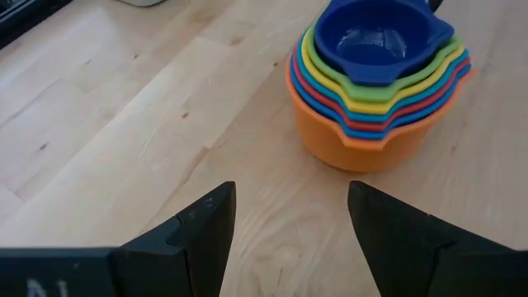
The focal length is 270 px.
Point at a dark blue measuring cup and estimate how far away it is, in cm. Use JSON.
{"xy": [380, 36], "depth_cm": 13.4}
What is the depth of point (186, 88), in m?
0.221
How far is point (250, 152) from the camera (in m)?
0.181
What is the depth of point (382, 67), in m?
0.108
